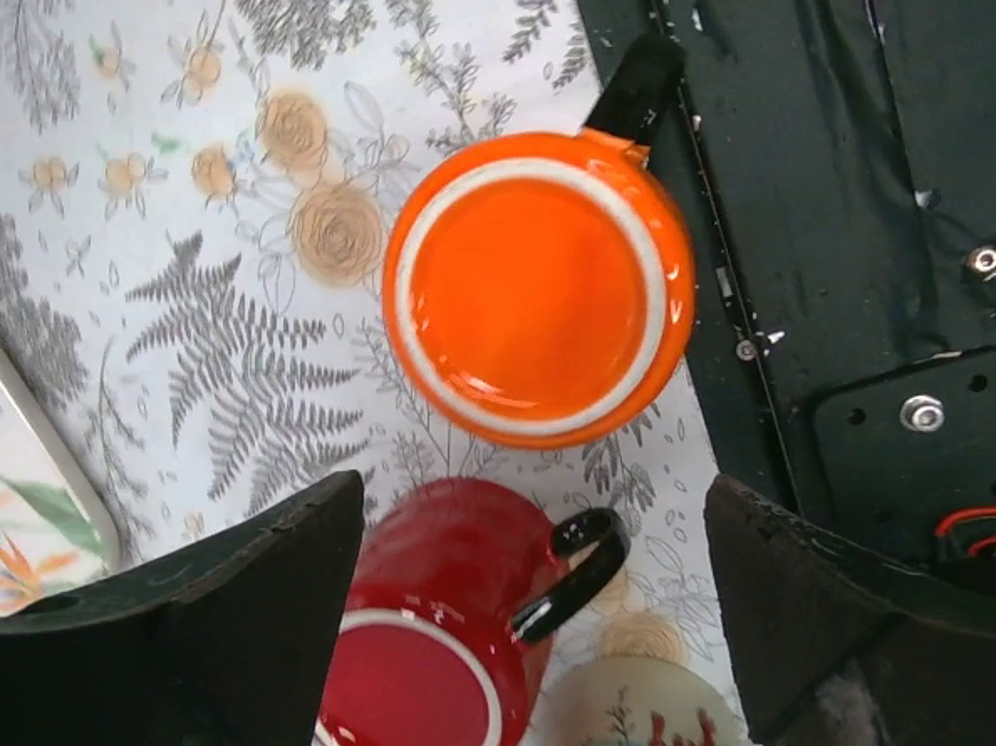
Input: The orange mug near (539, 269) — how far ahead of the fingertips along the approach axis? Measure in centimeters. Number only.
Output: 5.2
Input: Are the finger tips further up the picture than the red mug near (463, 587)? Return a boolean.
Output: True
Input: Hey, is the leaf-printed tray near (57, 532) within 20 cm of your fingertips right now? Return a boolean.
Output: False
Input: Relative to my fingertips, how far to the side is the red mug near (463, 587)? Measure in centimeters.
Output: left 2.2
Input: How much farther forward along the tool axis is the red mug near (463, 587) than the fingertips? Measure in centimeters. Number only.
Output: 0.9
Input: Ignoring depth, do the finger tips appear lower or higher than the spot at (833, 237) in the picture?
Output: Lower
